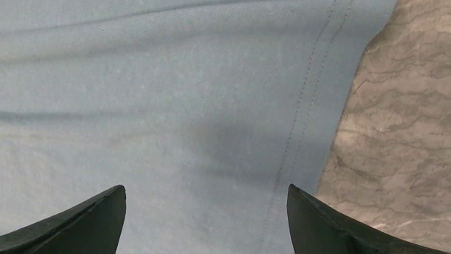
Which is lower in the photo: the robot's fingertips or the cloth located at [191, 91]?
the robot's fingertips
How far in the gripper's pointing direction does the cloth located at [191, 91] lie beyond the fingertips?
0.063 metres
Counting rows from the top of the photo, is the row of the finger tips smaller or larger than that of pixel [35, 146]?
larger
